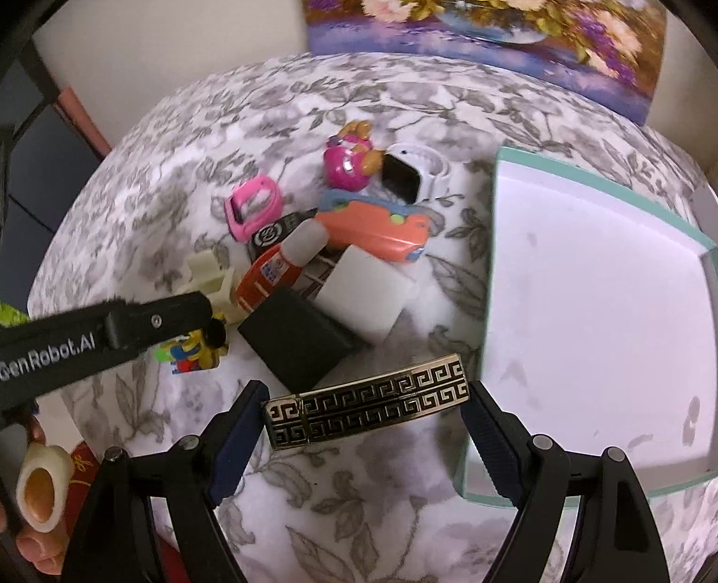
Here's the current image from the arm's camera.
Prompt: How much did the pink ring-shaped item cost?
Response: I can't tell its price from the photo.

Prompt: Tell me if the gold-and-black Greek-key patterned bar clip at 369,401 is nearer to the camera than 50 mm. True or false?
Response: False.

Prompt: distance from camera to the white rectangular block at 364,293?
Response: 148 mm.

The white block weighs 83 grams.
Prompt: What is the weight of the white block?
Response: The white block weighs 83 grams.

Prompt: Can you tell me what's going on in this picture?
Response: A black robot gripper holds a gold-and-black patterned bar above a floral-covered surface, with a pile of small colourful objects and a white tray with a mint-green edge nearby.

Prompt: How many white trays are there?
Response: There is one white tray.

Prompt: What is the distance between the flat black rectangular block at 296,344 and the white rectangular block at 364,293, measured point to point?
Response: 43 mm.

